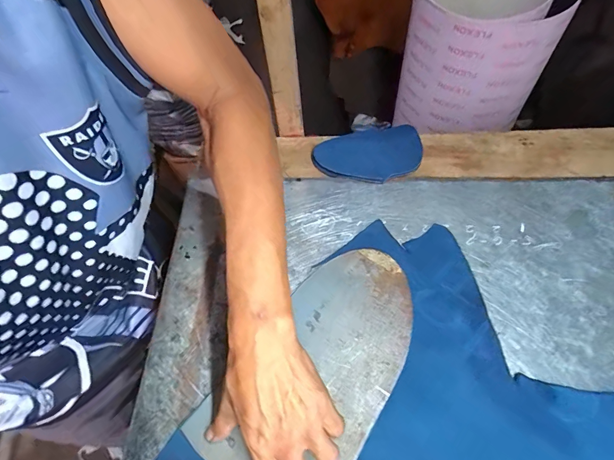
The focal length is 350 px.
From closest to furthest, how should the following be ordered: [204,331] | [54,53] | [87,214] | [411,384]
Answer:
[54,53] → [87,214] → [411,384] → [204,331]

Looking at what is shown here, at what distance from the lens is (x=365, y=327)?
0.395 m

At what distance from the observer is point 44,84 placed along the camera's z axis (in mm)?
207

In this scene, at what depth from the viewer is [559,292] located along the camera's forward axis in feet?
1.329

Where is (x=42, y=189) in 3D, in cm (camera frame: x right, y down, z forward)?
(-18.4, -2.9, 24.8)

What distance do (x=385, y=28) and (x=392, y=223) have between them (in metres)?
0.902

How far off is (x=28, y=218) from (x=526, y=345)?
47.5 centimetres

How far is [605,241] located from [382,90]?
3.173 ft

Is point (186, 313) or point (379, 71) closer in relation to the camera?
point (186, 313)

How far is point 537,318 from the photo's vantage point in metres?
0.392

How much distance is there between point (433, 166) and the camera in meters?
0.508

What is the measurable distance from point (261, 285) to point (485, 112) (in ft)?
2.352

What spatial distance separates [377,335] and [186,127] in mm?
1171

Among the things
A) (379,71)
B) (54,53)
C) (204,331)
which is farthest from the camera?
(379,71)

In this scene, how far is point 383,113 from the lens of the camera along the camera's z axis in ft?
4.217

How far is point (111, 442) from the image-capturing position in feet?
2.000

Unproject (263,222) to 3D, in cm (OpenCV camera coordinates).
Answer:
(-3.7, -0.6, 30.2)

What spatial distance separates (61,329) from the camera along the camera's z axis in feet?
1.137

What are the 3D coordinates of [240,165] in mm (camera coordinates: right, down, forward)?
(-58, -56, 306)

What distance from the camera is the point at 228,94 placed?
0.310 metres

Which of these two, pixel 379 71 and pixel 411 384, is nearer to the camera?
pixel 411 384

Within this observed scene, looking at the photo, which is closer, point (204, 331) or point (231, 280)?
point (231, 280)

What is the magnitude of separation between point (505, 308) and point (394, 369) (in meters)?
0.151
